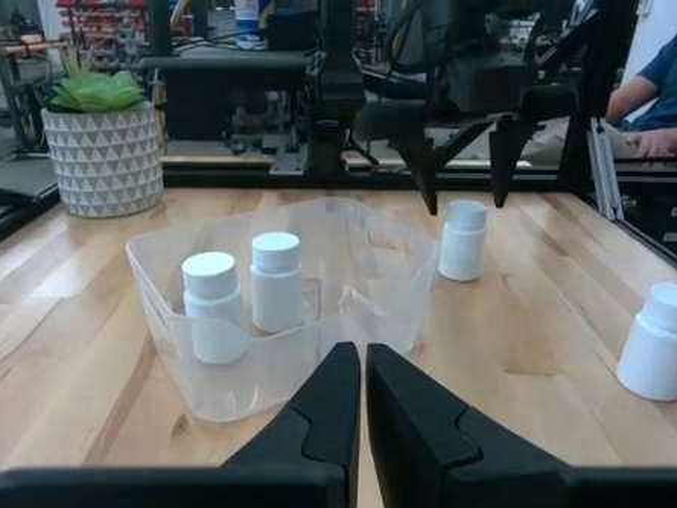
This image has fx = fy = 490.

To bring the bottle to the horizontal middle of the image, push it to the left.
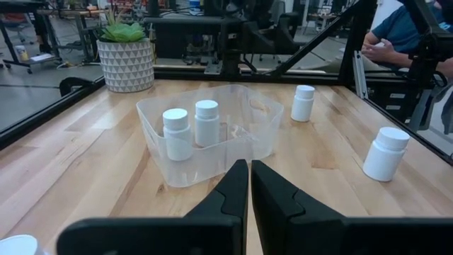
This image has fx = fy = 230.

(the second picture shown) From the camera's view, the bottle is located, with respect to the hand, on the right.
